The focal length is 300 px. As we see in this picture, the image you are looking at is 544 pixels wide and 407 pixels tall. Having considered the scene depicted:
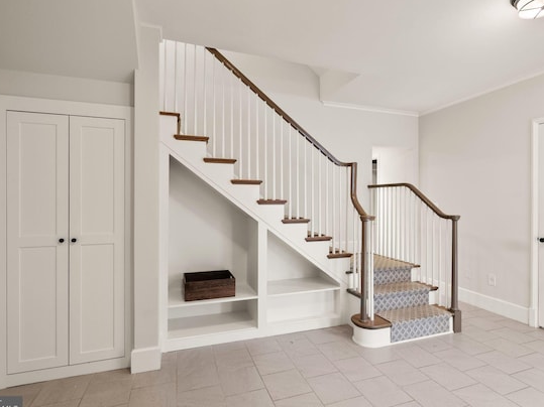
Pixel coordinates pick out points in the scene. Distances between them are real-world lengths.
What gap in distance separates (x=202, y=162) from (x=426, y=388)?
8.50ft

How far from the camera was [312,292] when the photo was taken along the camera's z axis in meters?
3.33

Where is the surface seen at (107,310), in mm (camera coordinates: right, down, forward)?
(-1331, 871, 2450)

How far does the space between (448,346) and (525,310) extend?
1.28 metres

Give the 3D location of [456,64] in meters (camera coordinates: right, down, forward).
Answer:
(1.94, -1.46, 3.13)

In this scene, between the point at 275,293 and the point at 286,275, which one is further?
the point at 286,275

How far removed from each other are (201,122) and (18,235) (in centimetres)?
206

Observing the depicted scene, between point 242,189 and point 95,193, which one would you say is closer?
point 95,193

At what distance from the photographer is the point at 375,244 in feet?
15.4

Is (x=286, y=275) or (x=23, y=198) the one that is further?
(x=286, y=275)

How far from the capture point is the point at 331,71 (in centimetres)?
395

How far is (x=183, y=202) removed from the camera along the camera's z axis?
337 cm

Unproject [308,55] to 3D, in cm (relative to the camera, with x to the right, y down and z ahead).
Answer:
(36, -147, 298)

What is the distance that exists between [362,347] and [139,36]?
3.36m

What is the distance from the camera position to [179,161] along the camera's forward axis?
2775mm

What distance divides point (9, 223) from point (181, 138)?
1424mm

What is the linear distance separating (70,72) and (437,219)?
4.43m

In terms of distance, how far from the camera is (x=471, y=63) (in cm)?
310

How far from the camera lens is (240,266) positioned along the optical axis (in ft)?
11.8

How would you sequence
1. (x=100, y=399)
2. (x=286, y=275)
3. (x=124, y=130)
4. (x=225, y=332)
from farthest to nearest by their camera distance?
1. (x=286, y=275)
2. (x=225, y=332)
3. (x=124, y=130)
4. (x=100, y=399)

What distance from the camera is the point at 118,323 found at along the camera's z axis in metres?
2.48

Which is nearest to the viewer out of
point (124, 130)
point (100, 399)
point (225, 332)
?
point (100, 399)

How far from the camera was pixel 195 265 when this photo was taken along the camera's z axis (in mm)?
3431
